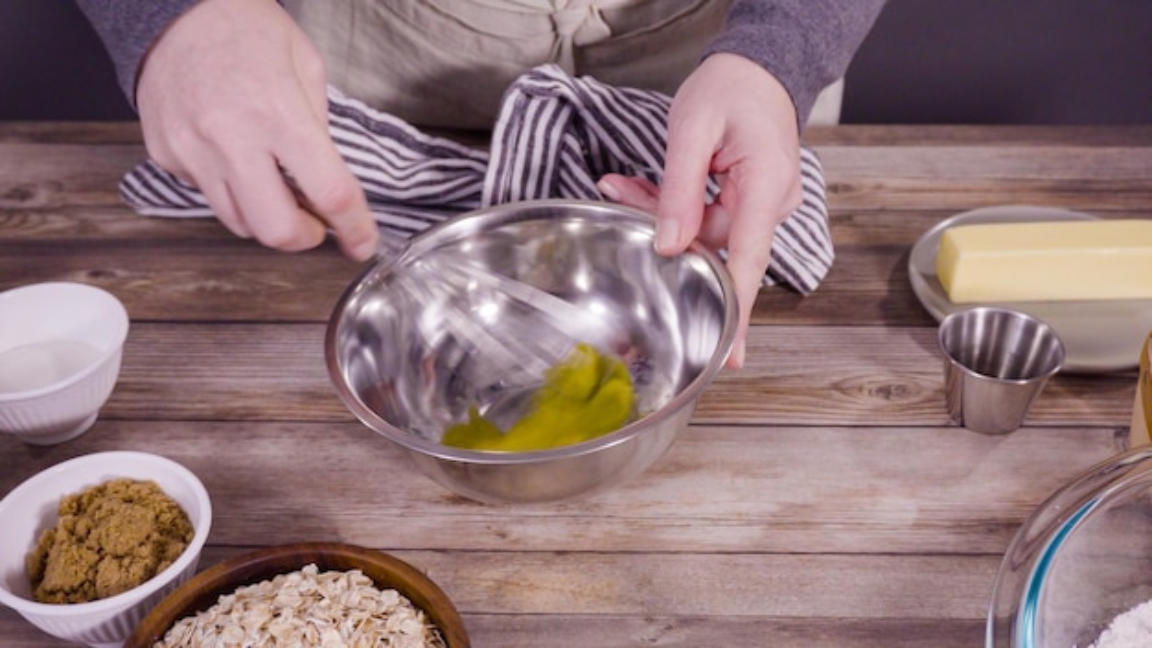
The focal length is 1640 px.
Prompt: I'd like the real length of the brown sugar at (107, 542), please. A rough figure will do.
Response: 8 cm.

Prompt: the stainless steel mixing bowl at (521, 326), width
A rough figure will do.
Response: 21 cm.

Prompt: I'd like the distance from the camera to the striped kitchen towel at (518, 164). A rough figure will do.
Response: 94 cm.

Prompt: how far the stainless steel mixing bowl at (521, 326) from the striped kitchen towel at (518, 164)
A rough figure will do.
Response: 12 cm.

